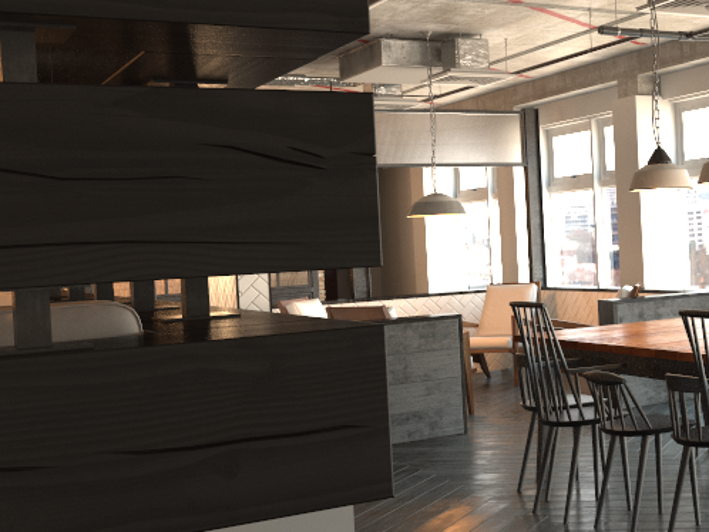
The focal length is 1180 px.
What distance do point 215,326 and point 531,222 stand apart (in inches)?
436

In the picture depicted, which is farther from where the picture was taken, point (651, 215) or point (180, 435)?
point (651, 215)

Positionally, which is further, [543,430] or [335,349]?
[543,430]

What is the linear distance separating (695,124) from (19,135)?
10.1 meters

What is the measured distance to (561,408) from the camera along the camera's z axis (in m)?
5.84

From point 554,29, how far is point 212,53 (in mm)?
8222

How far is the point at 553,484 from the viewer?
6.38 meters

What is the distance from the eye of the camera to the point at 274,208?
6.60ft

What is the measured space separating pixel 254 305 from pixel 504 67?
4514 millimetres

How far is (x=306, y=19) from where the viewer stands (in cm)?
202

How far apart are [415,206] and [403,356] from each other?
222 centimetres

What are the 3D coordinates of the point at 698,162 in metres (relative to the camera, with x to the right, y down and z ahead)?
(3.22, -1.01, 11.18)

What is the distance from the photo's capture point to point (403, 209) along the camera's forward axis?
60.2 ft

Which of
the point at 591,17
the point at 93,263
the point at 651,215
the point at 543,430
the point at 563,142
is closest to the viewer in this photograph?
the point at 93,263

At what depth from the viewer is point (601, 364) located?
5886mm

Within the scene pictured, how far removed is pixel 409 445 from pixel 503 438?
606mm

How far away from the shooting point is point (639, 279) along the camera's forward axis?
37.5ft

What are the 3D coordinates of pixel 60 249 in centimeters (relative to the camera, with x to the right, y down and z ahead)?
(-39, -2, 192)

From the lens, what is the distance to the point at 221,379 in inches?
78.2

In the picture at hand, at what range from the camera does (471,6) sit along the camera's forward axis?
914 centimetres

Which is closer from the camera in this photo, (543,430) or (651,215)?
(543,430)

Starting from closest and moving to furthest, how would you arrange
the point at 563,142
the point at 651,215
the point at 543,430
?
the point at 543,430 → the point at 651,215 → the point at 563,142

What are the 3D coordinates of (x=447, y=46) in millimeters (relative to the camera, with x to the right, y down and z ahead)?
(775, -1887, 10444)
